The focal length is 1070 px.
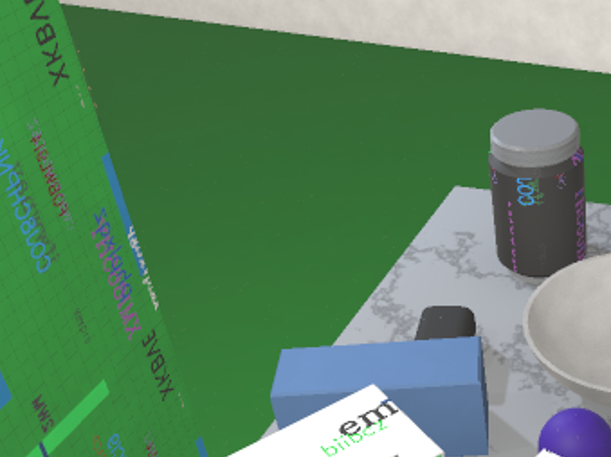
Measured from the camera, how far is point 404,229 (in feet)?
7.928

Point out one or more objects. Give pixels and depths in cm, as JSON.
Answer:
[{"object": "block", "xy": [406, 375], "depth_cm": 57.0}, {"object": "ball", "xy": [579, 439], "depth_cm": 52.7}]

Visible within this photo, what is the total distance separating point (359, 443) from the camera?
1.605 ft

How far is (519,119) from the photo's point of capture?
0.700m

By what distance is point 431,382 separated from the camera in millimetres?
561

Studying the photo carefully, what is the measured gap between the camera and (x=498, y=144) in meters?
0.679
